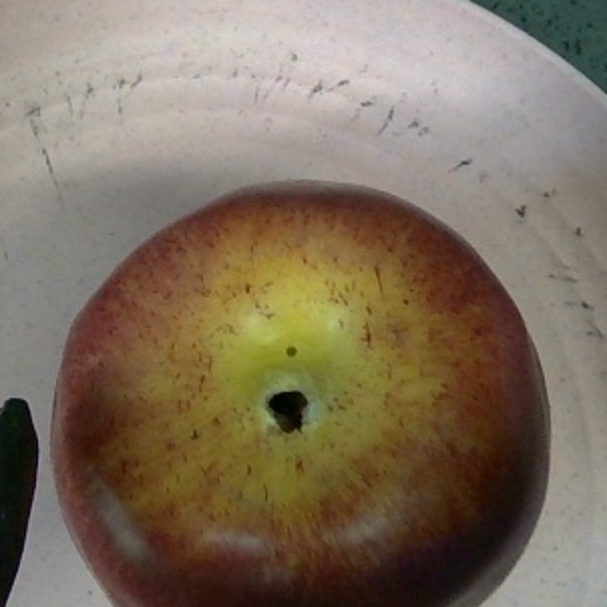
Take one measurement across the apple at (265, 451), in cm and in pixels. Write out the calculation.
Actual size ≈ 6.8 cm
Opposite edges: (85, 560), (512, 304)
Size in the image = sqrt((512 - 85)^2 + (560 - 304)^2) = 498 px
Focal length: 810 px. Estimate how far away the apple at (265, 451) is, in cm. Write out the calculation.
Depth = focal length * actual size / size in the image = 810 * 6.8 / 498 = 11.1 cm
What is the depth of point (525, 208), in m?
0.189
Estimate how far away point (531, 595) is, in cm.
16.1
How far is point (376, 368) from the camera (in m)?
0.102
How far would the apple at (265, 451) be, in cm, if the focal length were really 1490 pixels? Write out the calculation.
Depth = focal length * actual size / size in the image = 1490 * 6.8 / 498 = 20.3 cm
